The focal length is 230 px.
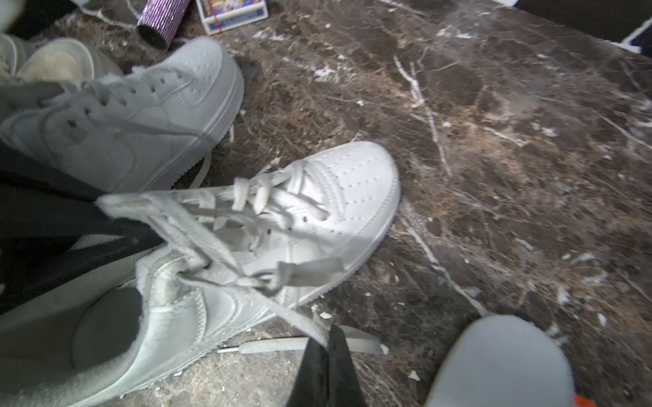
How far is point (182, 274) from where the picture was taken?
0.110m

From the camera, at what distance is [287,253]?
148 millimetres

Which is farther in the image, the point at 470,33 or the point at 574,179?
the point at 470,33

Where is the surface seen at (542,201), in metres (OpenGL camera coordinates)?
(0.217, 0.007, -0.225)

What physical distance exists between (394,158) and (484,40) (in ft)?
0.705

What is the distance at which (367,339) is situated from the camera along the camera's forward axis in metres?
0.190

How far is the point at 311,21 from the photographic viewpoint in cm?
32.5

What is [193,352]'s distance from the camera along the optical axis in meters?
0.131

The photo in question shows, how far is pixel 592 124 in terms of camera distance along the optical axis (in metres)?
0.252

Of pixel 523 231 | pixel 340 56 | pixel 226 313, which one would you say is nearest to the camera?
pixel 226 313

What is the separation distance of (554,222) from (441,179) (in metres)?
0.108

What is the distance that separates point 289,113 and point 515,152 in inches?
9.95

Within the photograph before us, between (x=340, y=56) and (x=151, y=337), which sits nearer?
(x=151, y=337)

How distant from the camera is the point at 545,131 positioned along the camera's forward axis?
252mm

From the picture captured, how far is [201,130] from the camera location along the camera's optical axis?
23.1cm

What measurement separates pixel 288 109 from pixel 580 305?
0.332 m

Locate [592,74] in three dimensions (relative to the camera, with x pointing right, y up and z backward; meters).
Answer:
(0.326, 0.152, -0.276)
